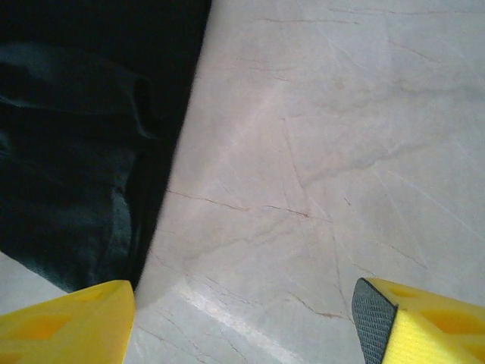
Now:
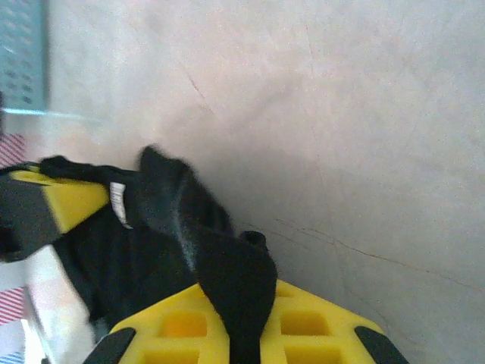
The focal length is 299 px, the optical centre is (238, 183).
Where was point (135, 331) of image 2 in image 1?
on the gripper
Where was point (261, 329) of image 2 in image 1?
on the gripper
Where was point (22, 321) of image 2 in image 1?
out of view
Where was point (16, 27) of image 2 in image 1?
out of view
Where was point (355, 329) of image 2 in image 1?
on the gripper
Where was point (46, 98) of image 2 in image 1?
out of view
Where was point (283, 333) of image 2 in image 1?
on the gripper
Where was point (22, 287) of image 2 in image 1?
out of view
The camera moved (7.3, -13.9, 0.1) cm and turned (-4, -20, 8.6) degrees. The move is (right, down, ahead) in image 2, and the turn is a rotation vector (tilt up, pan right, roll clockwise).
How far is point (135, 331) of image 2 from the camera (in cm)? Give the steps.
Same point in image 1: it moves with the camera, so can't triangulate
Depth ~ 6.2 cm
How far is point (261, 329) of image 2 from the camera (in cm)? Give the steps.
Same point in image 1: it moves with the camera, so can't triangulate
Depth ~ 6.5 cm
